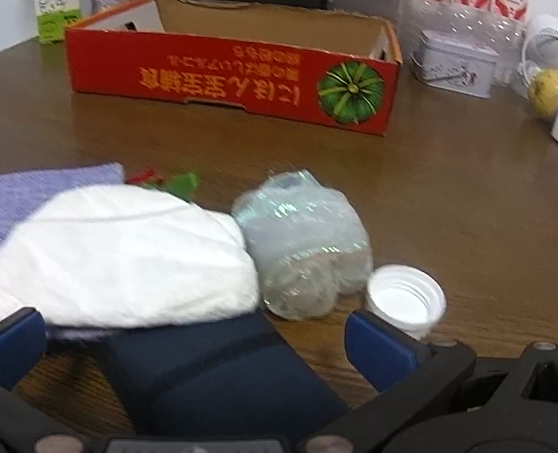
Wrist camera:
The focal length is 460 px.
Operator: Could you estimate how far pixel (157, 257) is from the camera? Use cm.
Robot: Roughly 18.1 centimetres.
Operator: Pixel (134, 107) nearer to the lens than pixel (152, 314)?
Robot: No.
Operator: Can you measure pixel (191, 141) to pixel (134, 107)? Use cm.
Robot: Roughly 9.1 centimetres.
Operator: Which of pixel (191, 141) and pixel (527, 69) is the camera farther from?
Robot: Pixel (527, 69).
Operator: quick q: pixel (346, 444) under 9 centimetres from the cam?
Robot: Yes.
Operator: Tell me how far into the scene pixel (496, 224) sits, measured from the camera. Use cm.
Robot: Roughly 31.5 centimetres.
